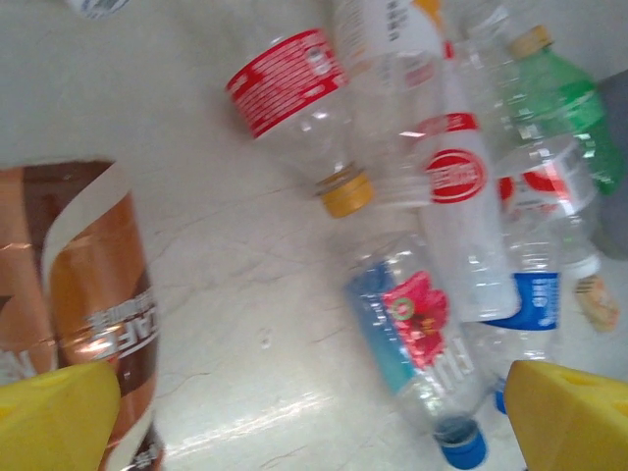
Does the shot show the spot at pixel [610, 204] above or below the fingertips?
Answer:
above
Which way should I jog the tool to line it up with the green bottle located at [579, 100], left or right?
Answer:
right
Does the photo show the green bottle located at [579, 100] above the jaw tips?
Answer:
yes
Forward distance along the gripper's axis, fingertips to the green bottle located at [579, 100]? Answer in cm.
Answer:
26.4
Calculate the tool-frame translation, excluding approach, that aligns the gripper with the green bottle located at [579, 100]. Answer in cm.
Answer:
right: 22.4, then up: 3.5
